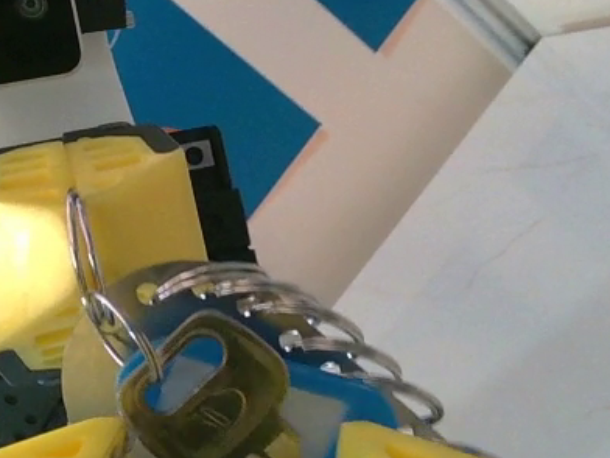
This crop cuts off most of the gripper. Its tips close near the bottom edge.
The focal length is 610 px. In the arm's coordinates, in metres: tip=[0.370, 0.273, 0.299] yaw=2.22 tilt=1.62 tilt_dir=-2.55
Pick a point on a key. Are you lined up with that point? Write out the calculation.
Key: pixel (226, 424)
Spot straight below the gripper: (234, 447)
Offset right in the image ~ 0.000 m
Offset up in the image ~ 0.004 m
Image right, in the arm's axes = (cos(yaw), sin(yaw)) = (cos(2.22), sin(2.22)) = (-0.605, 0.797)
Image up, in the arm's axes = (-sin(yaw), cos(yaw)) = (-0.797, -0.605)
Move = offset right * image right + offset up * image up = 0.000 * (-0.605, 0.797) + 0.004 * (-0.797, -0.605) = (-0.003, -0.002) m
Goal = tip + move = (0.370, 0.273) + (-0.003, -0.002) = (0.367, 0.271) m
Length of the move = sqrt((-0.003)**2 + (-0.002)**2) = 0.004 m
Lined up (within 0.02 m)? 0.004 < 0.02, so yes
